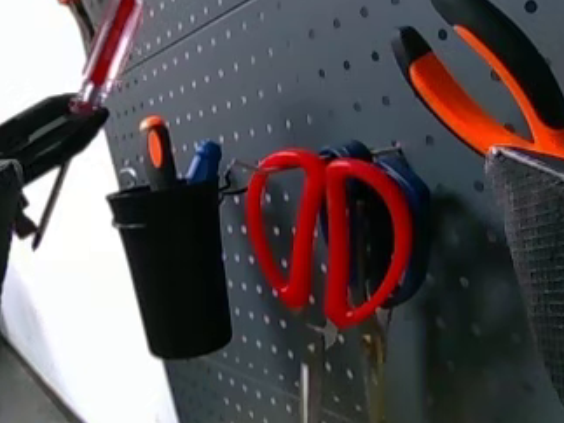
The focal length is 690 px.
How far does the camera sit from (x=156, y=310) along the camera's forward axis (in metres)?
0.484

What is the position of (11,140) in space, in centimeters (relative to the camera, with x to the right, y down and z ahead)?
(-15.4, -4.0, 37.6)

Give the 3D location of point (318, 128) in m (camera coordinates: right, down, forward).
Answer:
(0.022, -0.053, 0.436)

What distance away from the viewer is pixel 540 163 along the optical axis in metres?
0.095

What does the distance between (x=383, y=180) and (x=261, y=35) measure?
0.590 feet

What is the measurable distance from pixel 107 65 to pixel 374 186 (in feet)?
0.534

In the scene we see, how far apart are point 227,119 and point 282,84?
0.088 metres

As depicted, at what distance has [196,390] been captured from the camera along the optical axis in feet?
2.462

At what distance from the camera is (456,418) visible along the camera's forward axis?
387 millimetres

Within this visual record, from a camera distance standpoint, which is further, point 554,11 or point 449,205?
point 449,205

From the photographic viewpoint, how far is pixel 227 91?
20.42 inches

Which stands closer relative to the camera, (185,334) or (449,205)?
(449,205)

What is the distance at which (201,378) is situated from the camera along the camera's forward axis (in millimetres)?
728

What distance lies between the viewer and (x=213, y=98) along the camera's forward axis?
1.776ft

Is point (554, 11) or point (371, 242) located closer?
point (554, 11)

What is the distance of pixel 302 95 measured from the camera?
0.437m

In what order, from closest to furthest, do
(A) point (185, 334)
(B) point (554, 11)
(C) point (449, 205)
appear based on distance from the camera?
1. (B) point (554, 11)
2. (C) point (449, 205)
3. (A) point (185, 334)

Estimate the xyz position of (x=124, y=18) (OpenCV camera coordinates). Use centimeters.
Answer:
(-8.5, -10.5, 36.1)

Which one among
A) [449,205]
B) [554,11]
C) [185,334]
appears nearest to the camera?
[554,11]

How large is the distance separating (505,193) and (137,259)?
38.8 centimetres

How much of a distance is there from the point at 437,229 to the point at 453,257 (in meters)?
0.015

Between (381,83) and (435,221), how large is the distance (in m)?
0.079

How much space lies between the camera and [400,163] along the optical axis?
1.163 ft
